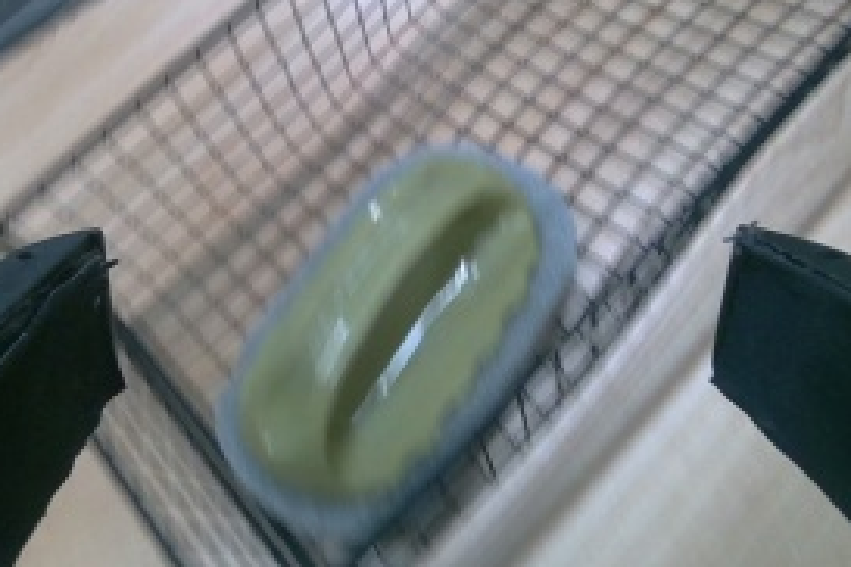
How much does the scrubber at pixel <391, 350> measure along its longest side? A rough figure will do. Approx. 13 cm.
Planning a pinch grasp on the scrubber at pixel <391, 350>: how wide is it? A rough figure will do. Approx. 7 cm.
Identify whichever of the scrubber at pixel <391, 350> and the basket at pixel <581, 7> lies farther from the camera. The basket.
